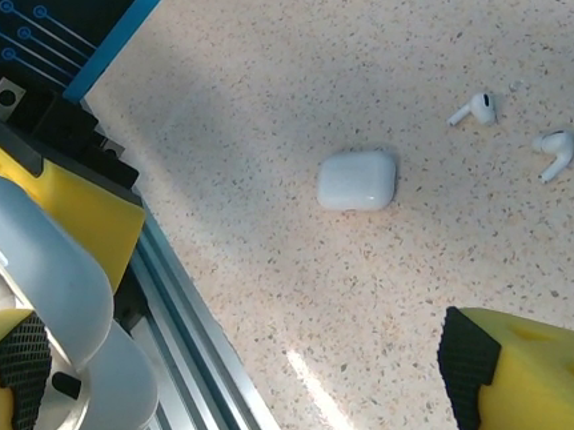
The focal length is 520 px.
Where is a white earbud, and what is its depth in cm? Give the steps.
Position in the image: (560, 143)
Edges: (551, 133), (560, 171)
Apparent span = sqrt((560 - 551)^2 + (171 - 133)^2) = 39 px
Physical span ≈ 2.3 cm
Depth = focal length * physical span / apparent span = 520 * 2.3 / 39 = 30.7 cm
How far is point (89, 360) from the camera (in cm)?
9.1
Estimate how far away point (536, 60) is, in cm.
35.1
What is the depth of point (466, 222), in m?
0.336
